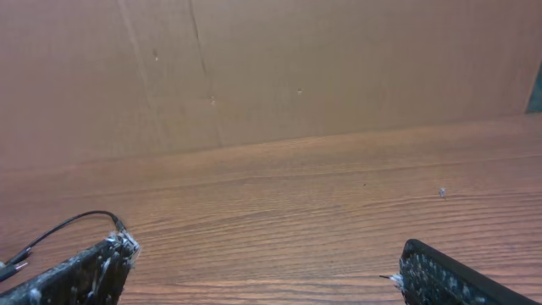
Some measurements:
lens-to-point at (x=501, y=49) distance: 527 millimeters.
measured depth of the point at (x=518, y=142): 480 millimeters.
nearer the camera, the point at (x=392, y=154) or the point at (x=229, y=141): The point at (x=392, y=154).
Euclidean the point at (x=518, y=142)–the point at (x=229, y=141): 557 millimeters.
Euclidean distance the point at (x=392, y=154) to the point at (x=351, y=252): 256 millimeters.
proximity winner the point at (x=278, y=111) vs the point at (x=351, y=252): The point at (x=351, y=252).
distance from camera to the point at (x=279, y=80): 576 millimeters.
